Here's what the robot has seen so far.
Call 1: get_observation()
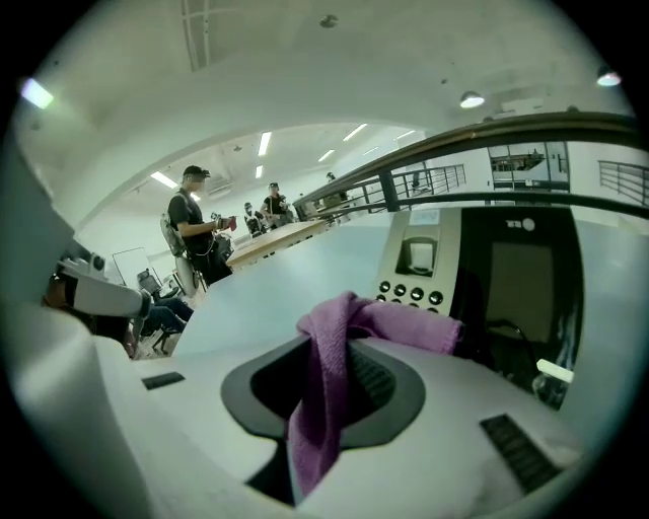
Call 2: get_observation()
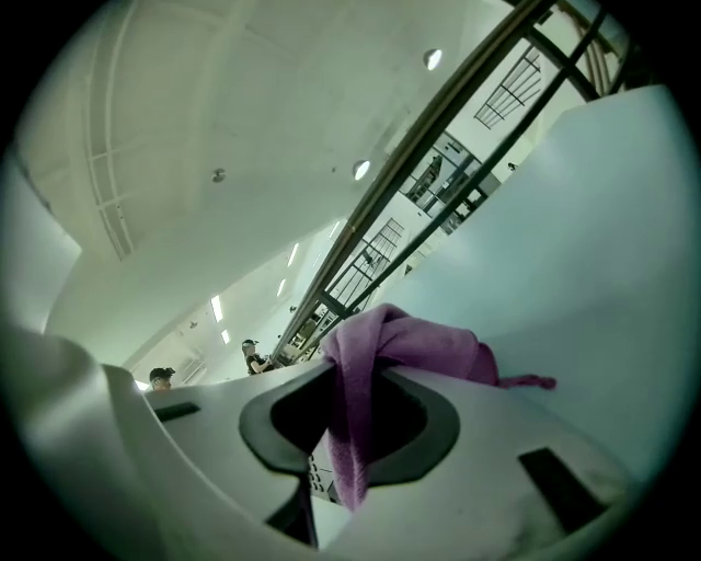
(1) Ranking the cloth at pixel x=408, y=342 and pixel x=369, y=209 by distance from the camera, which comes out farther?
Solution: It's pixel x=369, y=209.
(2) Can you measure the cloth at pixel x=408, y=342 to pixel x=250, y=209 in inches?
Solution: My estimate is 131.4 inches.
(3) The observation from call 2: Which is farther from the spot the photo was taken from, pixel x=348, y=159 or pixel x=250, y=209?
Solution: Pixel x=348, y=159 is farther.
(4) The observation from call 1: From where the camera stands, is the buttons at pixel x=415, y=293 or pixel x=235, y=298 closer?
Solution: The buttons at pixel x=415, y=293 is closer to the camera.
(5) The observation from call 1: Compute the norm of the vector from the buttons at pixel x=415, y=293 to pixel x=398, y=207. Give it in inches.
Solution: Around 29.6 inches, point to point.
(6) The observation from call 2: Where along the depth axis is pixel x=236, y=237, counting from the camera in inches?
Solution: Depth: 93.7 inches.
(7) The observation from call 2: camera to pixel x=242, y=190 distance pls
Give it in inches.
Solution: Roughly 90.7 inches from the viewpoint.
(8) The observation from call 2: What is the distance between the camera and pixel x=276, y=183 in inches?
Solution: Roughly 110.1 inches.
